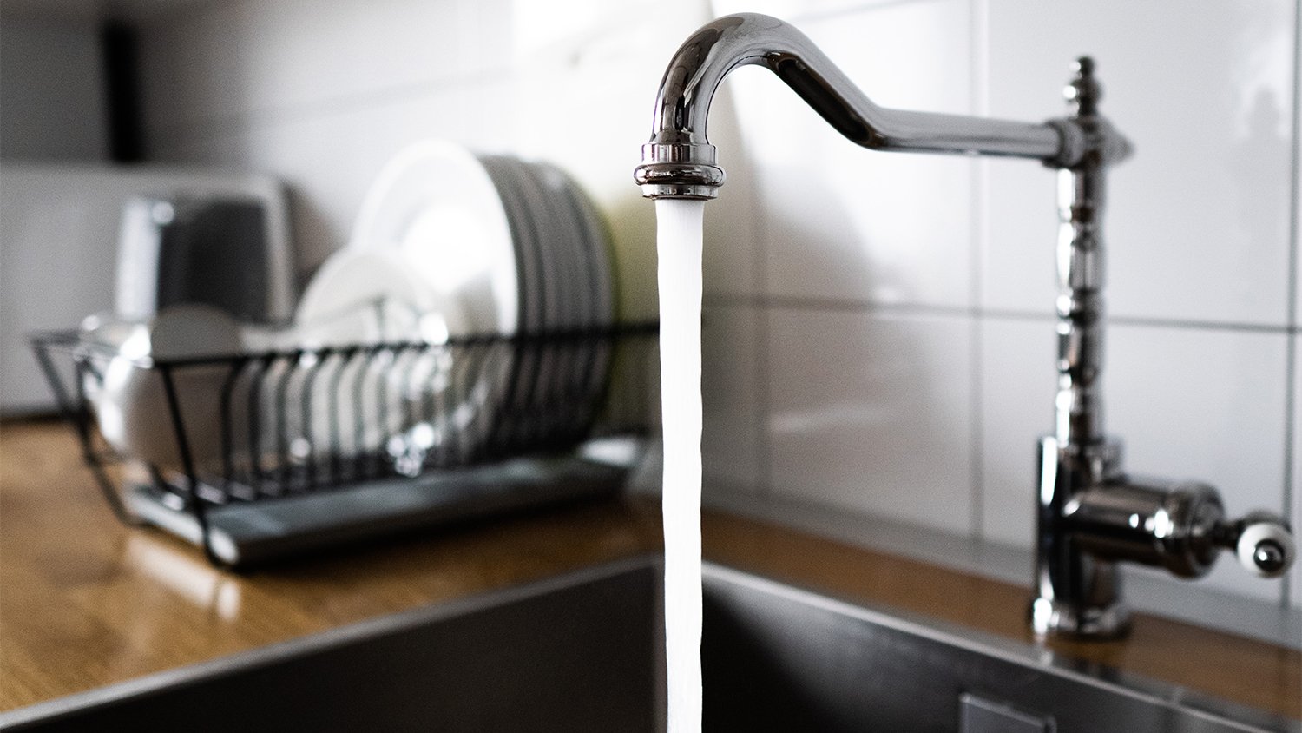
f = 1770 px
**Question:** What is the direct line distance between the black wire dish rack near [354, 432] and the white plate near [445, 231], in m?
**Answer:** Roughly 0.17 m.

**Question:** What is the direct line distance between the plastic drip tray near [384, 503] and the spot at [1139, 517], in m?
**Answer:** Roughly 0.54 m.

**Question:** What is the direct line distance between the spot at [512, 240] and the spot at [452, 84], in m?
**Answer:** Roughly 0.37 m.

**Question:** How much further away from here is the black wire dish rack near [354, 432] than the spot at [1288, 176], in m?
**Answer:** 0.30 m behind.

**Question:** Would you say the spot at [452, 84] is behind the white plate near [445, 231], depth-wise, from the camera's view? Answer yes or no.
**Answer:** yes

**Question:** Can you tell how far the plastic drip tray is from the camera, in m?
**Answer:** Approximately 1.27 m.

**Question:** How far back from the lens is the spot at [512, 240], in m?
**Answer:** Maybe 1.29 m.

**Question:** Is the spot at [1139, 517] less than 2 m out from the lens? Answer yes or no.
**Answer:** yes

